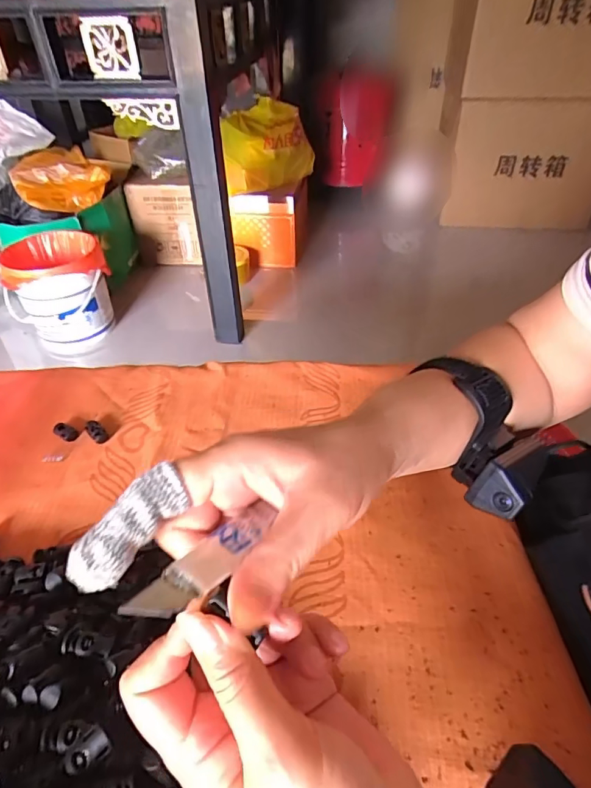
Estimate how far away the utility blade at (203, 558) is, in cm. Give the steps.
Edges: (125, 616), (268, 504)
True size ≈ 7.5 cm
Size in the image = √((268 − 125)² + (616 − 504)²) = 182 px
Focal length ≈ 460 px
Distance from the camera = focal length × true size / size in the image = 460 × 7.5 / 182 = 19.0 cm
